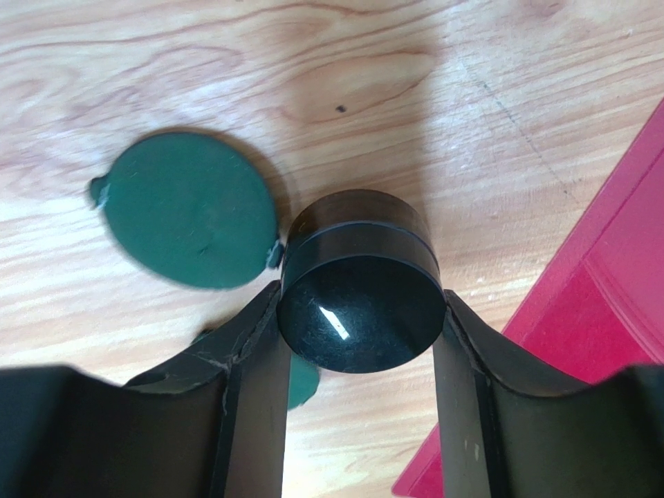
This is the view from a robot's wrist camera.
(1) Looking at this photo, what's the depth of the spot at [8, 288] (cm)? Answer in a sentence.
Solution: The range from the camera to the spot at [8, 288] is 16.7 centimeters.
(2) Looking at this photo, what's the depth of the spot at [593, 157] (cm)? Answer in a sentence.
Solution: The range from the camera to the spot at [593, 157] is 13.3 centimeters.
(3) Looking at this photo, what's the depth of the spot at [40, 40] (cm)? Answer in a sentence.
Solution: The range from the camera to the spot at [40, 40] is 12.0 centimeters.
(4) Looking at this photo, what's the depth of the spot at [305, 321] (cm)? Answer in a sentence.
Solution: The range from the camera to the spot at [305, 321] is 12.4 centimeters.
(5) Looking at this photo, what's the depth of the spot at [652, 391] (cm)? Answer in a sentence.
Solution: The range from the camera to the spot at [652, 391] is 3.4 centimeters.
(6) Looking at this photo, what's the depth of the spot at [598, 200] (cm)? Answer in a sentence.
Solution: The range from the camera to the spot at [598, 200] is 14.2 centimeters.
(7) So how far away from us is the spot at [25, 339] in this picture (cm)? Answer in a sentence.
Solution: The camera depth at the spot at [25, 339] is 18.2 centimeters.
